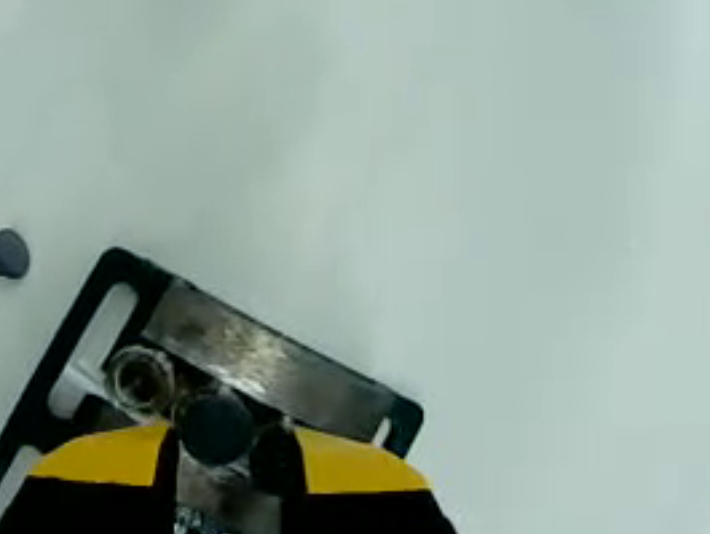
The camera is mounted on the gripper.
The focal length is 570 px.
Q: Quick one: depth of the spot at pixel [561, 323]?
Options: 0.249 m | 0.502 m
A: 0.249 m
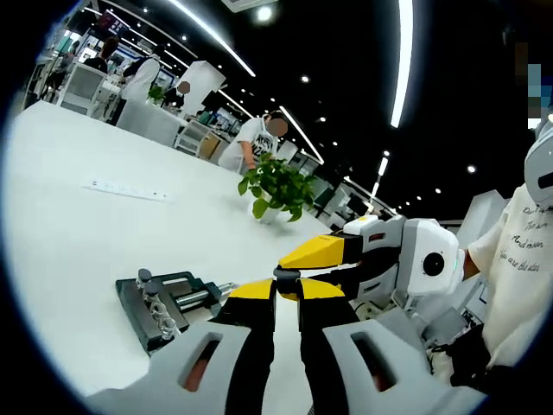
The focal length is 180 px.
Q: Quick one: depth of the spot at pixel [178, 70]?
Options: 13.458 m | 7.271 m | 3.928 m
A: 3.928 m
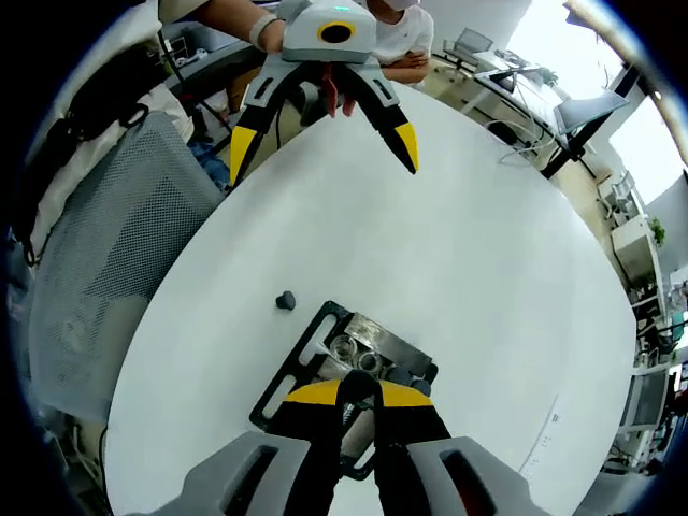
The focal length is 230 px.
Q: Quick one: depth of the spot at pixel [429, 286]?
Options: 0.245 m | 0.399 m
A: 0.245 m
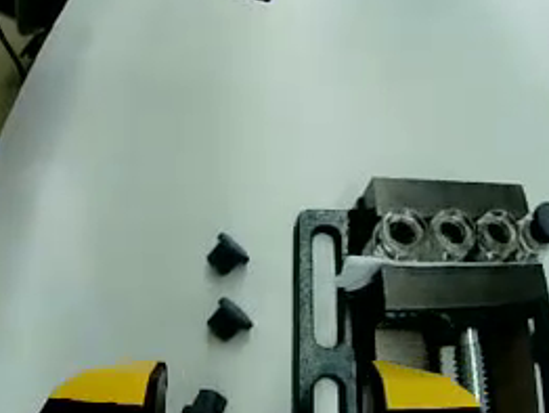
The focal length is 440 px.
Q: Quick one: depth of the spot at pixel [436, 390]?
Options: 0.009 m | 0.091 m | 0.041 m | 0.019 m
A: 0.091 m
